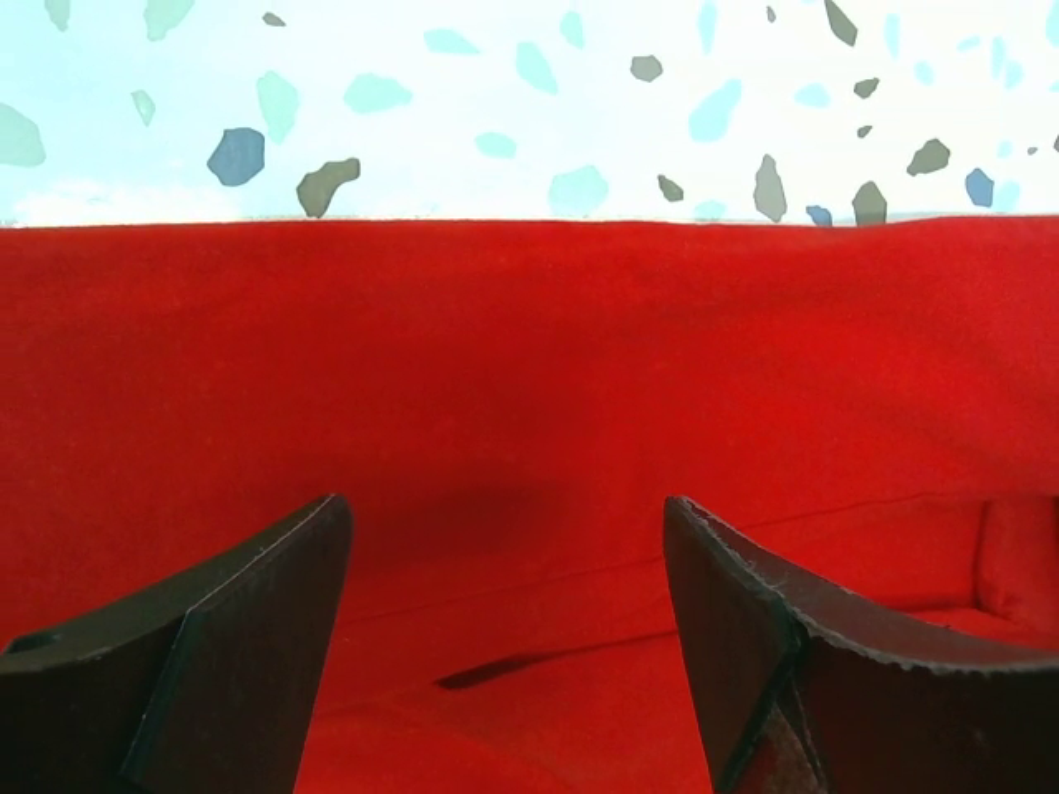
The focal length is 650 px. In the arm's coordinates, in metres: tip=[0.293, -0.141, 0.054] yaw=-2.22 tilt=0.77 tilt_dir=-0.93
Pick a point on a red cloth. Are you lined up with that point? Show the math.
Red cloth: at (505, 387)
Going straight down, the gripper lands at: (476, 476)
Error right in the picture ≈ 0.008 m
Error up in the picture ≈ 0.024 m
Picture right, in the arm's axes = (cos(yaw), sin(yaw)) = (cos(-2.22), sin(-2.22)) = (-0.605, -0.797)
Picture up, in the arm's axes = (-sin(yaw), cos(yaw)) = (0.797, -0.605)
Move = error right × picture right + error up × picture up = 0.008 × (-0.605, -0.797) + 0.024 × (0.797, -0.605) = (0.014, -0.021) m
Target = tip + move = (0.293, -0.141) + (0.014, -0.021) = (0.307, -0.162) m
Distance to move = √(0.014² + (-0.021)²) = 0.025 m
Lined up (within 0.02 m)? 0.025 ≥ 0.02, so no
